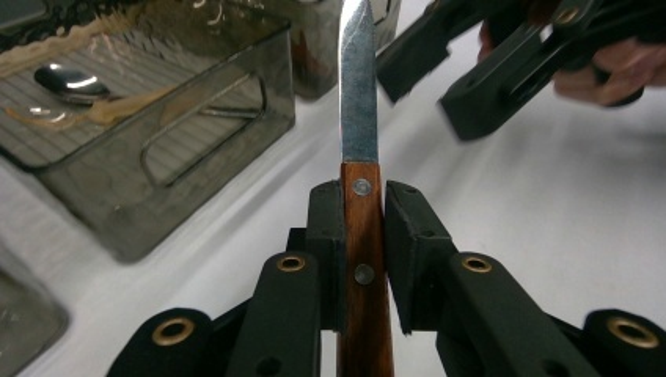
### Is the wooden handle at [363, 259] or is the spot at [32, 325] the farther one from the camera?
the spot at [32, 325]

